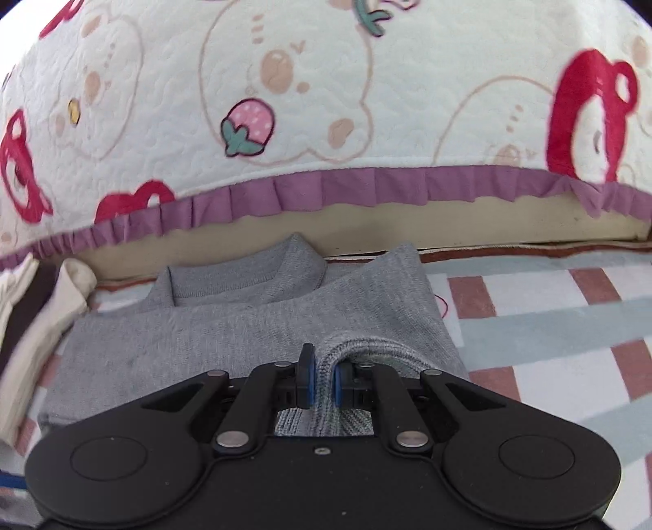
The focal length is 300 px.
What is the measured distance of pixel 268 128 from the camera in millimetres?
286

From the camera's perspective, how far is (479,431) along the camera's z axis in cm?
5.3

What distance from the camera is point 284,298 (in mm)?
333

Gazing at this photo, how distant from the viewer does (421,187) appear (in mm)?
307

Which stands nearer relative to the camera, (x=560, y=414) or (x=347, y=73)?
(x=560, y=414)

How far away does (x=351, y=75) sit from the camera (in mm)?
241

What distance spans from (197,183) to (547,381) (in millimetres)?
432

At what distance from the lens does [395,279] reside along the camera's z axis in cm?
29.0

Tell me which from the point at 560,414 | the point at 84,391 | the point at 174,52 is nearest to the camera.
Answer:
the point at 560,414

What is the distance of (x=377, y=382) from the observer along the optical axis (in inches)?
3.30

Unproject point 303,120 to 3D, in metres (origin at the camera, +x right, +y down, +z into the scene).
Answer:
(-0.018, -0.165, 0.277)

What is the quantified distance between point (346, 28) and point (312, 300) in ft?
0.906

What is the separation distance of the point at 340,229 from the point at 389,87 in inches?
6.94

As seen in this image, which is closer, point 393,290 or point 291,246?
point 393,290

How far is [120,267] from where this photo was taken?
449 mm

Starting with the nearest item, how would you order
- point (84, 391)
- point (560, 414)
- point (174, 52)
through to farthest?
point (560, 414) < point (174, 52) < point (84, 391)

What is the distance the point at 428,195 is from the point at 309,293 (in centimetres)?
17.0

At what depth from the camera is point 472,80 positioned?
0.222m

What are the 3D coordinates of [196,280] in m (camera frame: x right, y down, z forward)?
(-0.172, -0.002, 0.393)

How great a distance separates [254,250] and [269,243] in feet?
0.084

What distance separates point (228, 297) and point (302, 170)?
17.5 cm

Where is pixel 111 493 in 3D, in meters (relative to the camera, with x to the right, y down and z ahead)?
(-0.036, 0.036, 0.032)
